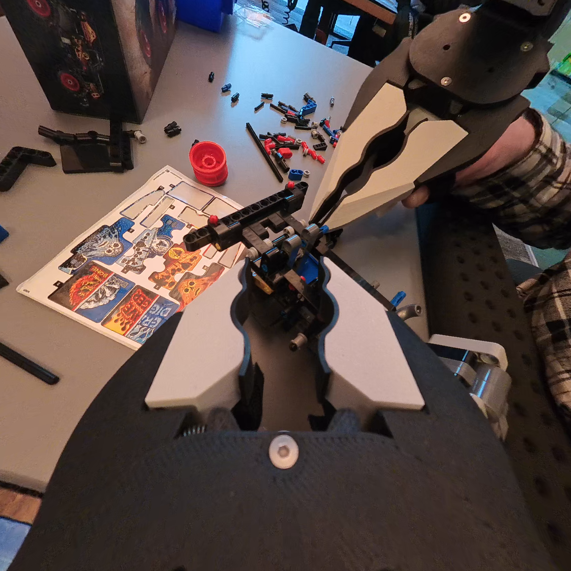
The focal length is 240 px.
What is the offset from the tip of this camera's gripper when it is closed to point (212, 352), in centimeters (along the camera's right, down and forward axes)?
(-2.3, 3.7, -7.6)

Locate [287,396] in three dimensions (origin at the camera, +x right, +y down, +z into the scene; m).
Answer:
(0.001, 0.071, 0.153)

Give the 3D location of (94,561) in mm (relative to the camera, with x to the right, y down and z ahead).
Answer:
(-29, 42, 37)

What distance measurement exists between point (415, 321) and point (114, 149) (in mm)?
297

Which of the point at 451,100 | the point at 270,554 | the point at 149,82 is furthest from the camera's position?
the point at 149,82

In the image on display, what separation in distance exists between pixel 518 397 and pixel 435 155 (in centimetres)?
18.2

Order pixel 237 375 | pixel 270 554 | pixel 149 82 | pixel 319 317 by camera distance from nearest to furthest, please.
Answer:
pixel 270 554, pixel 237 375, pixel 319 317, pixel 149 82

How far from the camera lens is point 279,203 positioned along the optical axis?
0.150m

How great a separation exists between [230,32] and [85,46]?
319mm

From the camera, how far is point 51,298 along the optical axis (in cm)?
14.3

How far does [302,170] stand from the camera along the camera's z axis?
10.59 inches

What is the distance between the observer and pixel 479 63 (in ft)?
0.462

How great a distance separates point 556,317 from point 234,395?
284 millimetres

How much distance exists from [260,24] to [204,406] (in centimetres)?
62.6

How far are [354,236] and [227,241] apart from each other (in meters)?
0.152

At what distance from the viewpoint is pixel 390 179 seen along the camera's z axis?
150mm

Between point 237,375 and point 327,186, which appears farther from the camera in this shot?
point 327,186

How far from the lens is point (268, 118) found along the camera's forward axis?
301mm

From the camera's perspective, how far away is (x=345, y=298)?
0.099 meters

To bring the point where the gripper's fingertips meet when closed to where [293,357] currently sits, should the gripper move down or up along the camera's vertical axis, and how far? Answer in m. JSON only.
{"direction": "down", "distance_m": 0.066}

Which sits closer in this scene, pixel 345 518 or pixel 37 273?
pixel 345 518

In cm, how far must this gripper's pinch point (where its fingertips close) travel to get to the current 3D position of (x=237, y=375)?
9.3

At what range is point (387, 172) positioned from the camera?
15.1cm

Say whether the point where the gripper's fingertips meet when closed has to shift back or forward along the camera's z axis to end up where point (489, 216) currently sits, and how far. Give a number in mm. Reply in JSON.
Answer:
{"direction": "forward", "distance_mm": 141}

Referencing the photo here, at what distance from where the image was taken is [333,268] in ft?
0.393

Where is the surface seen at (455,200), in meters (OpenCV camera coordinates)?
(0.208, -0.104, 0.293)

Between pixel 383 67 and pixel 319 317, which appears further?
pixel 383 67
